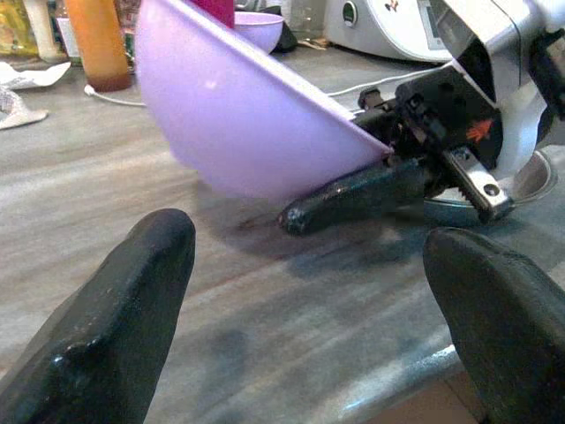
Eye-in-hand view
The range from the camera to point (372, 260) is 196 millimetres.
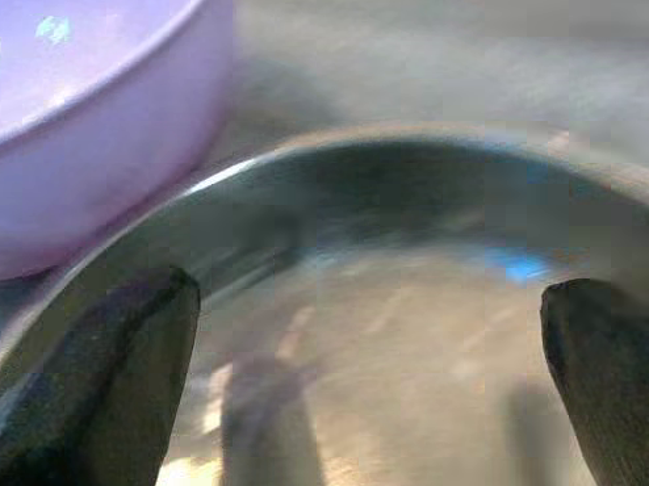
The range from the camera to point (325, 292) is 133 millimetres.
